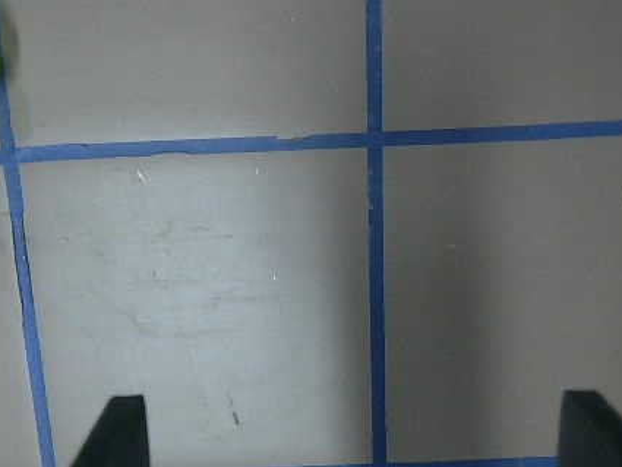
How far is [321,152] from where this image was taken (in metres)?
0.453

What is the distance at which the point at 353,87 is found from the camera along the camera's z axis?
444 millimetres

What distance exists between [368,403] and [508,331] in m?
0.112

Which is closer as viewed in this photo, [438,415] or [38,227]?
[38,227]

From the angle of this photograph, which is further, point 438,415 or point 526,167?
point 438,415

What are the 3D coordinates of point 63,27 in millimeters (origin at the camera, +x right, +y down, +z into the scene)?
(-157, -131, 434)

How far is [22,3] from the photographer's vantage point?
1.413 ft

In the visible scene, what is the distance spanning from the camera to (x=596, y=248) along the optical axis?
468 mm

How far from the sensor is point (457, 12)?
434 millimetres

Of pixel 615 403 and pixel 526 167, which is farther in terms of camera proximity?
pixel 615 403

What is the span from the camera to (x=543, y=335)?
48.1cm

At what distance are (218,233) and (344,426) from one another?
0.551 feet

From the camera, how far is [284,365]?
48.5cm

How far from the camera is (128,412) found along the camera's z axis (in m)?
0.134

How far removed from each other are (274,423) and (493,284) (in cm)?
18.5

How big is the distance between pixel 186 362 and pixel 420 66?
0.845 feet

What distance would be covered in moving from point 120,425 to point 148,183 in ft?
1.126

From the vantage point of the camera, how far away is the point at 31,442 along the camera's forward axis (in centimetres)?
49.7

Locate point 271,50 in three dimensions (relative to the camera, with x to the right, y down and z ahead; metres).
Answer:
(-0.025, -0.117, 0.438)

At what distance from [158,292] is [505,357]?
9.76 inches

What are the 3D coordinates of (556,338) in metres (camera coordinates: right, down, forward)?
(0.173, 0.074, 0.482)
